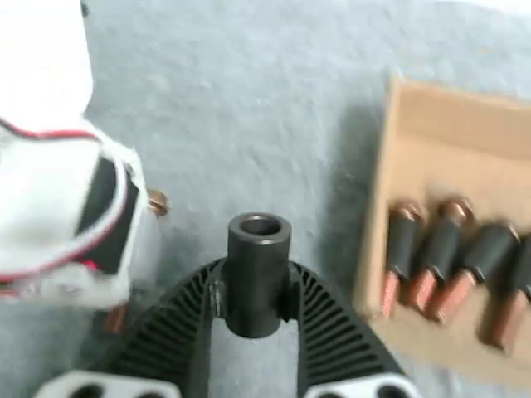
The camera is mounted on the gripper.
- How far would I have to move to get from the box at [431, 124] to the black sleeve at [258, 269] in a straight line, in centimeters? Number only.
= 19.0
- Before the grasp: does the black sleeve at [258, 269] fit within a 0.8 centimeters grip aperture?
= nope
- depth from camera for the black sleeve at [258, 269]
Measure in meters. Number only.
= 0.106
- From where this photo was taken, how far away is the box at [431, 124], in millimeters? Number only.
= 247
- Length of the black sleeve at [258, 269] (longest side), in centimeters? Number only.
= 3.9
